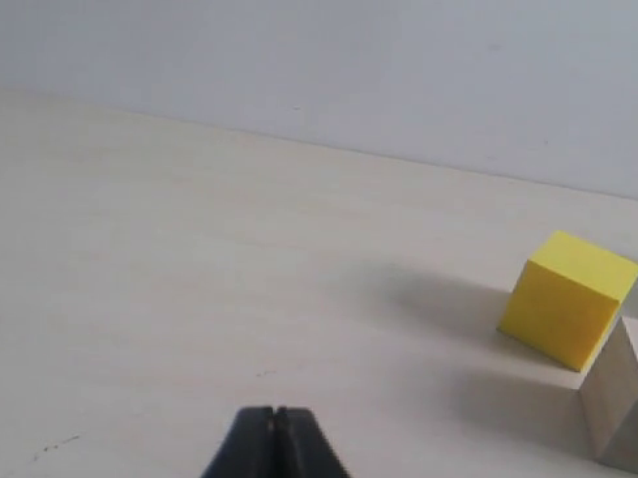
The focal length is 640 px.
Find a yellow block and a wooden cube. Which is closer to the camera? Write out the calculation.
Yellow block: at (573, 286), depth ≈ 40.5 cm
Wooden cube: at (637, 391), depth ≈ 33.6 cm
Depths: 33.6 < 40.5
Closer: wooden cube
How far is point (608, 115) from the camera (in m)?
0.62
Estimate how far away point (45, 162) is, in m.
0.55
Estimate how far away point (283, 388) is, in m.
0.37
